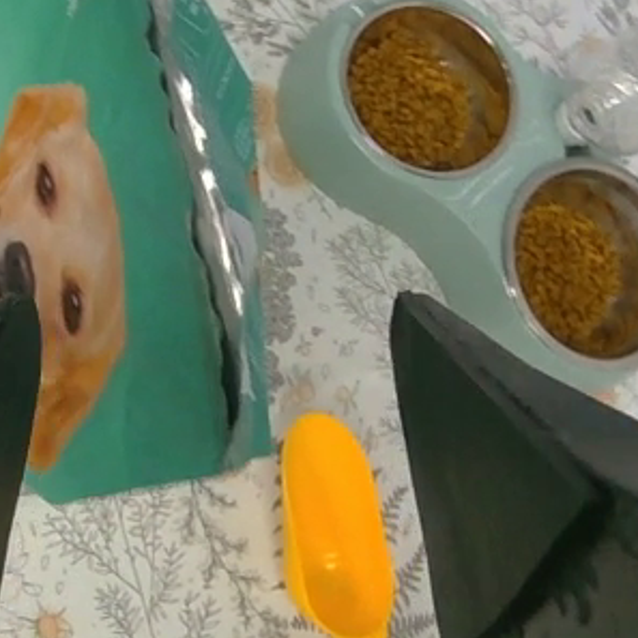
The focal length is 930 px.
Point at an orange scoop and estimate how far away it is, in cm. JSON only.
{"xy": [336, 531], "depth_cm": 50.6}
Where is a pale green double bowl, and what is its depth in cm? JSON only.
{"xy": [331, 162], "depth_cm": 57.9}
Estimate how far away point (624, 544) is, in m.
0.065
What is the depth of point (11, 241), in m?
0.290
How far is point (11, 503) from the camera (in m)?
0.129
